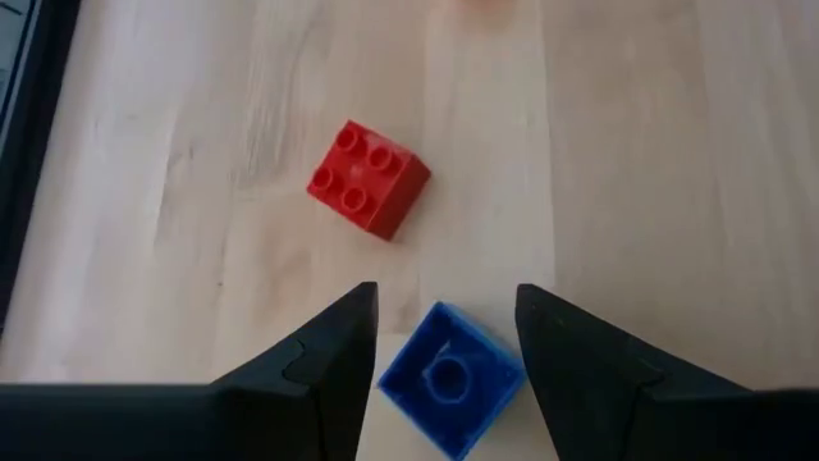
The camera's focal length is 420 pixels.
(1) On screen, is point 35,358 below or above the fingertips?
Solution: Below
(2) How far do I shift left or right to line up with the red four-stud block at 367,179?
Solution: 26 millimetres left
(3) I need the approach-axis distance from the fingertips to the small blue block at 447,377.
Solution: 7 millimetres
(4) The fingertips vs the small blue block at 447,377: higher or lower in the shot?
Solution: Higher
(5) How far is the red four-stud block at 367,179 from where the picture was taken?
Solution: 143 millimetres
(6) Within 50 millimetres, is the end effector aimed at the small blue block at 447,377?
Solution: Yes
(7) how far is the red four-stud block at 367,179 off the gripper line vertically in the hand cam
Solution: 24 millimetres up
